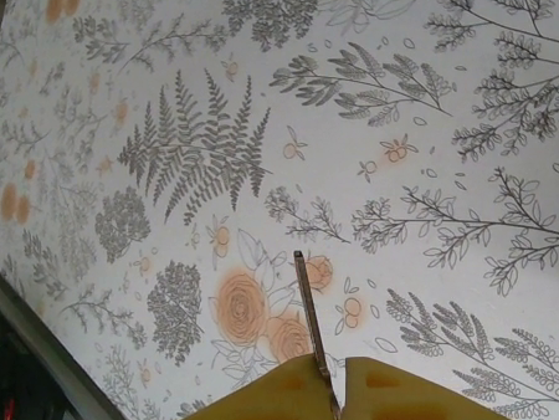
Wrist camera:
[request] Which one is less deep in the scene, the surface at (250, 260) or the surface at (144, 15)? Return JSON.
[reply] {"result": "surface at (250, 260)"}
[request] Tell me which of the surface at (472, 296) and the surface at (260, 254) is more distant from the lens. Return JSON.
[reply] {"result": "surface at (260, 254)"}
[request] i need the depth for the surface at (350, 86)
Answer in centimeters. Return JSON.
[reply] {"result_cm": 23.2}
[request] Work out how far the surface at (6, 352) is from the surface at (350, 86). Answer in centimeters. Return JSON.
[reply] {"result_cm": 39.4}
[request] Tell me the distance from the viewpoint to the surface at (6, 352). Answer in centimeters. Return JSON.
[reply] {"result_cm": 45.0}
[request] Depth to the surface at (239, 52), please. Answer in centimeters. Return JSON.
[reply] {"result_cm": 29.2}
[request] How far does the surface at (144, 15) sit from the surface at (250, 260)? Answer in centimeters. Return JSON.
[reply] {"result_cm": 21.9}
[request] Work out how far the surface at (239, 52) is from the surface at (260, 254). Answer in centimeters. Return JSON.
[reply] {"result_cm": 12.2}
